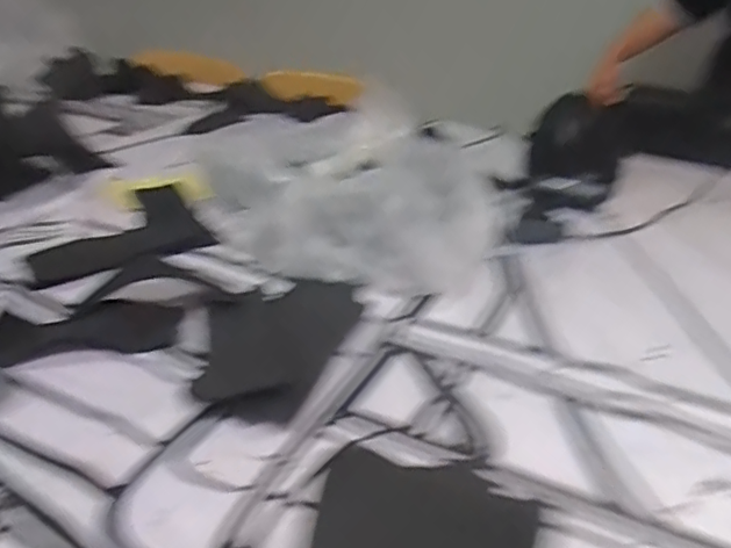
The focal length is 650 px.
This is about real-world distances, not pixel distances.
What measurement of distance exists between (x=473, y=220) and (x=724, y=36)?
4.132 ft

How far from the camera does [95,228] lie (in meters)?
0.837

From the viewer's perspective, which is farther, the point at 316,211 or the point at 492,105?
the point at 492,105

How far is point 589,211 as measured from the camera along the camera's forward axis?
884mm

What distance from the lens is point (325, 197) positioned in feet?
2.236

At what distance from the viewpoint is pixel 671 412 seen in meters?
0.537

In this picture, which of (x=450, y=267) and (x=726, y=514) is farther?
(x=450, y=267)

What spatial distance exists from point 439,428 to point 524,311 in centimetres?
20.4

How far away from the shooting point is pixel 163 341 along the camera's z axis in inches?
24.18

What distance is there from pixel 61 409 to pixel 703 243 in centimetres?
74.6

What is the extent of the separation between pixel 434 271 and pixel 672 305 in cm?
25.0

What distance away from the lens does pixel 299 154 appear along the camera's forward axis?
0.867 m

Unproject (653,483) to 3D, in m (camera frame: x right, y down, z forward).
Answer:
(0.209, 0.152, 0.470)

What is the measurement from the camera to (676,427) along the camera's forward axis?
0.518 meters

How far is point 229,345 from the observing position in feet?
1.888

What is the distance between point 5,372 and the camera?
569 mm

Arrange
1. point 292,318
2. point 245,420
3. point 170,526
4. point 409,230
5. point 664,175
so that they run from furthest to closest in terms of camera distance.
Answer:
point 664,175
point 409,230
point 292,318
point 245,420
point 170,526

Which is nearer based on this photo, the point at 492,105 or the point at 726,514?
the point at 726,514

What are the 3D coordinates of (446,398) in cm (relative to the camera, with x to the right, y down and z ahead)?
(6.9, 10.5, 54.9)

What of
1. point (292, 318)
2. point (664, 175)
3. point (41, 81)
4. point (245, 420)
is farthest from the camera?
point (41, 81)

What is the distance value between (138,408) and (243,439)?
97mm

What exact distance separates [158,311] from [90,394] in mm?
114

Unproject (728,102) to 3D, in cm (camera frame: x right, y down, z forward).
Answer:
(89.7, -42.4, 159.8)
